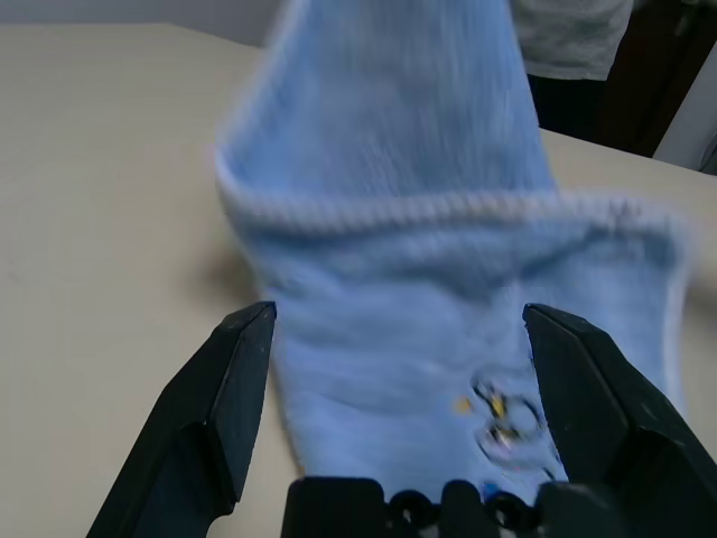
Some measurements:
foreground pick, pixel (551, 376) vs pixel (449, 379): pixel (551, 376)
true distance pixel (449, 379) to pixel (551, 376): 13 centimeters
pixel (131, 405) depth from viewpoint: 19 centimeters
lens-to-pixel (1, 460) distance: 17 centimeters
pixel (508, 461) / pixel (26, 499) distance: 19 centimeters
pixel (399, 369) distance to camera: 23 centimeters
